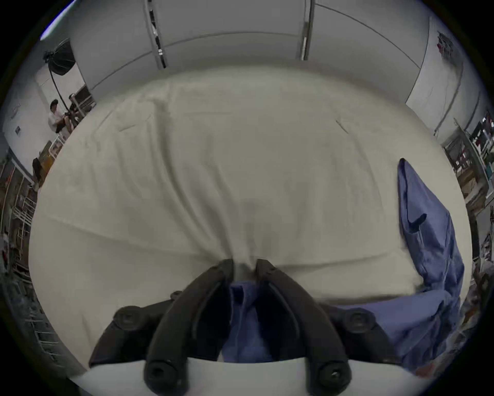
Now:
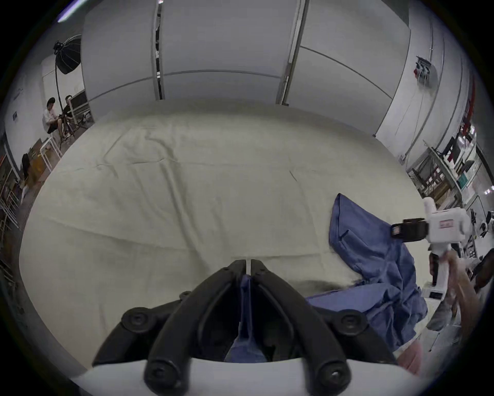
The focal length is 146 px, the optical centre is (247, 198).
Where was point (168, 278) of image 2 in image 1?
[148, 297]
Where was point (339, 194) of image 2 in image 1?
[402, 159]
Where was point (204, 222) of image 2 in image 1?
[203, 200]
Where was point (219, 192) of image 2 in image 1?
[230, 149]
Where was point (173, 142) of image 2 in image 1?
[170, 98]
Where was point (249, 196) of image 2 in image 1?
[282, 153]
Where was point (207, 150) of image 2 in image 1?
[213, 98]
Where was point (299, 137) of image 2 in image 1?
[335, 87]
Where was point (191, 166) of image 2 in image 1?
[189, 119]
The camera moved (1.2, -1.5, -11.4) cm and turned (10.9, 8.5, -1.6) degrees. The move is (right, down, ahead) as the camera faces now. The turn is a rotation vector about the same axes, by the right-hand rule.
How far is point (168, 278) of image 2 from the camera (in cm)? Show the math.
Same point in image 1: (148, 297)
Lens distortion: too large to triangulate
Estimated depth ≈ 17.4 cm
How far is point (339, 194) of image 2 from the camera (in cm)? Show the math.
Same point in image 1: (402, 159)
Lens distortion: too large to triangulate
Estimated depth ≈ 31.1 cm
